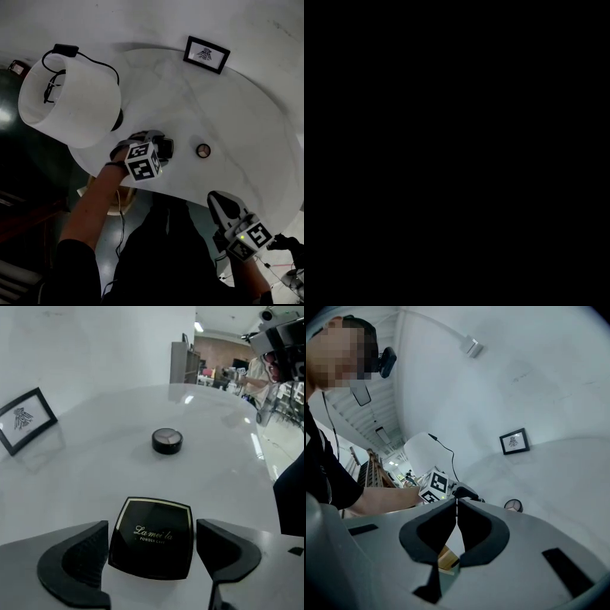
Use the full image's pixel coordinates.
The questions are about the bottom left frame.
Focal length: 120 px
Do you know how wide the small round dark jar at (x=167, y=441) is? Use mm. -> ~46 mm
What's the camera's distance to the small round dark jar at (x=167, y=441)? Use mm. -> ~173 mm
